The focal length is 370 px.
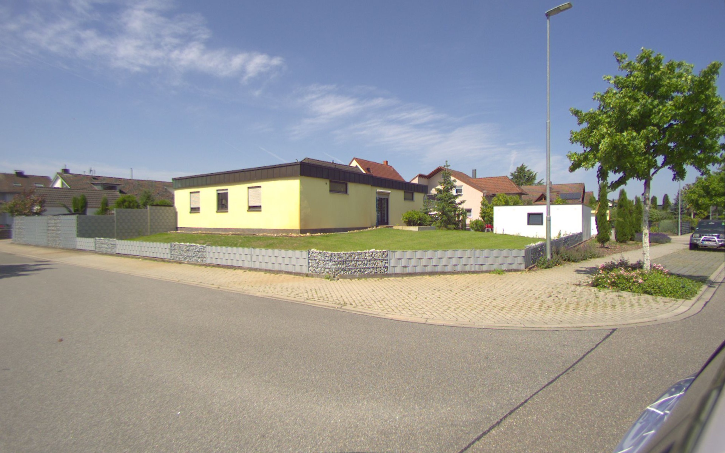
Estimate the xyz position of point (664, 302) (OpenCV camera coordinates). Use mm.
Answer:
(5876, 1478, 7188)

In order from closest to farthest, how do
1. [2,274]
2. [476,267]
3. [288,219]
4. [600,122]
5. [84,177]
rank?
[600,122] < [476,267] < [2,274] < [288,219] < [84,177]

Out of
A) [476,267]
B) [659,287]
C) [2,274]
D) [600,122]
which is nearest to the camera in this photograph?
[659,287]

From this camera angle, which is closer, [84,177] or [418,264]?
[418,264]

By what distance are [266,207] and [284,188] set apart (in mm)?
1660

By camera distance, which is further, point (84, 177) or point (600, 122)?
point (84, 177)

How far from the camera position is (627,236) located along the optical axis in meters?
23.9

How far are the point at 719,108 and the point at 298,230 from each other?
1544 cm

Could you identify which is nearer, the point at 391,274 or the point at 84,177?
the point at 391,274

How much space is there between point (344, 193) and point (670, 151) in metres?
15.0

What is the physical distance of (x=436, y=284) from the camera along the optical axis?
9.00 meters

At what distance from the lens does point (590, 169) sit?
359 inches

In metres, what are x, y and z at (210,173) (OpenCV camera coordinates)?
(-8.98, -2.87, 22.94)

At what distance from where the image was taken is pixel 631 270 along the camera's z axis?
8.71m

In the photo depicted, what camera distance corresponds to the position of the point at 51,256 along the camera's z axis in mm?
18930

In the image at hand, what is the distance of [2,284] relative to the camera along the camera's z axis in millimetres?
10034

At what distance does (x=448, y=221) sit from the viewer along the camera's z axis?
2486 centimetres

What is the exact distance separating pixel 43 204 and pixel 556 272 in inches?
1605

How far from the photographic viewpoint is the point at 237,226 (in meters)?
21.6

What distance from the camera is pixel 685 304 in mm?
7005

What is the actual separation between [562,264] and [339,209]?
11954 mm

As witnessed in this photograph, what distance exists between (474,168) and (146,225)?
167 ft

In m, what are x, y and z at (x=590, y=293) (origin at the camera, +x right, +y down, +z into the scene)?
(4.91, 1.45, 7.89)
